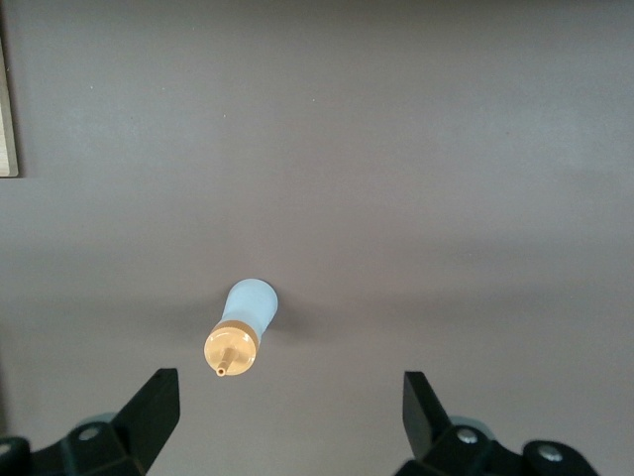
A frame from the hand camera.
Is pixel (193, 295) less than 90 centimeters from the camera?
yep
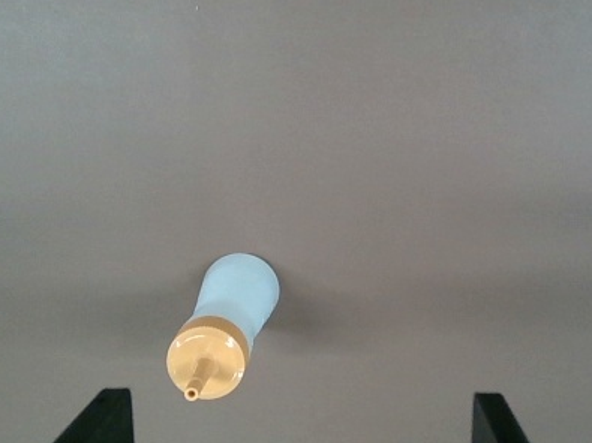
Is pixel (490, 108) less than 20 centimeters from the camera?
nope
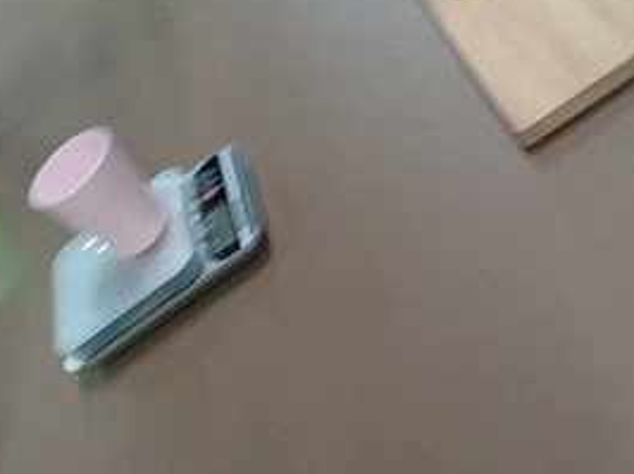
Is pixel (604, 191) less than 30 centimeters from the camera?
nope
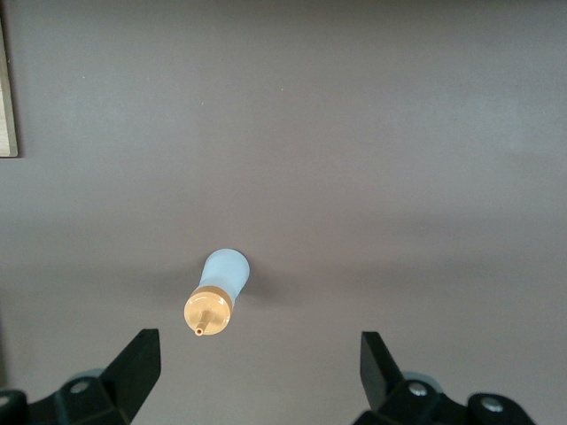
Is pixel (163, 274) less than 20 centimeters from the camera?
nope
